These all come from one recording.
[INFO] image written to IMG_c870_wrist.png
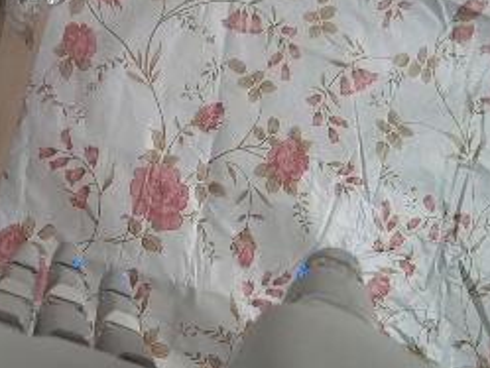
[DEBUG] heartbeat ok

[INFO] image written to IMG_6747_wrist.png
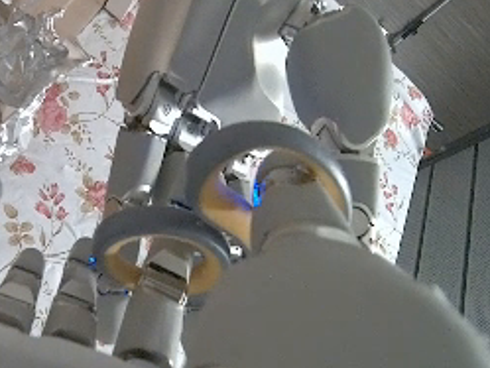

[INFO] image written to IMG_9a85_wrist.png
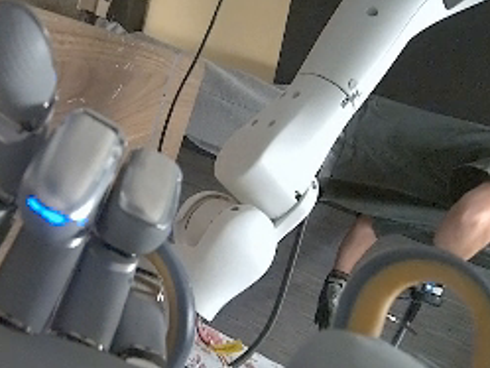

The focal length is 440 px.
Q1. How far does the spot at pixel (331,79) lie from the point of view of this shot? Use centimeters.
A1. about 44.6 centimetres

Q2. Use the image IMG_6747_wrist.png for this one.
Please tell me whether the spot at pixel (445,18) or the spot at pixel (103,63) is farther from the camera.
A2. the spot at pixel (445,18)

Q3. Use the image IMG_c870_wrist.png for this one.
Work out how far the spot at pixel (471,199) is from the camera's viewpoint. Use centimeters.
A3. about 73.3 centimetres

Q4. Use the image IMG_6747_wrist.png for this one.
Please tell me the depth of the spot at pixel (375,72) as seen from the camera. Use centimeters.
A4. about 21.6 centimetres

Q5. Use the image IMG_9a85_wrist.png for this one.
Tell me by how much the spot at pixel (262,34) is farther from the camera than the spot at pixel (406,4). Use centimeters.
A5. about 144.1 centimetres

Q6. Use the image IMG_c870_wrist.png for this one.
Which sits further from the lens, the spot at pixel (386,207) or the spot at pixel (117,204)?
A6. the spot at pixel (386,207)

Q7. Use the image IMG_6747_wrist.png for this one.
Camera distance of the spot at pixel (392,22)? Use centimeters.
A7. about 223.3 centimetres

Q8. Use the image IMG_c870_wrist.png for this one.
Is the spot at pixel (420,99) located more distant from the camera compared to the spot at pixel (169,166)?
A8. yes

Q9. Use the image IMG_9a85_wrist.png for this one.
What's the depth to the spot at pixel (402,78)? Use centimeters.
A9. about 192.5 centimetres

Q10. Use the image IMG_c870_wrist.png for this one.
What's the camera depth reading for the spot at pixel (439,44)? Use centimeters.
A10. about 74.9 centimetres

